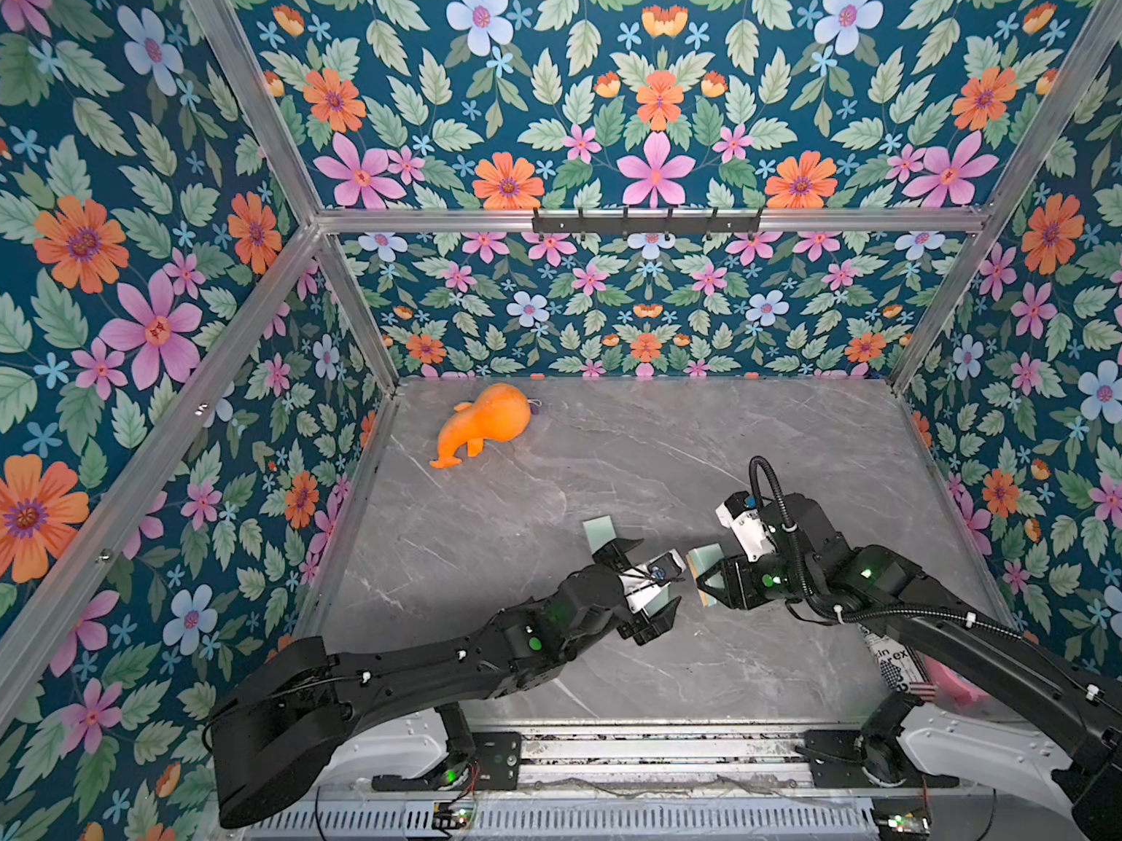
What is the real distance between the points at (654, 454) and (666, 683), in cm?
44.0
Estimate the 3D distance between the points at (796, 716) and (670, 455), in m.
0.507
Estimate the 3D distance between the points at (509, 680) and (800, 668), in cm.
50.3
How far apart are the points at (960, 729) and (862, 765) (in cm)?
20.6
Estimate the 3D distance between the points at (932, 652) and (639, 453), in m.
0.666
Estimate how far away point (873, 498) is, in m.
1.035
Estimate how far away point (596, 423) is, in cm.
115.4
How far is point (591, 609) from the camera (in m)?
0.585
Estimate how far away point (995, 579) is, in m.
0.978
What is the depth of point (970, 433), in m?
1.035
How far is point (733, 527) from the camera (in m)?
0.721
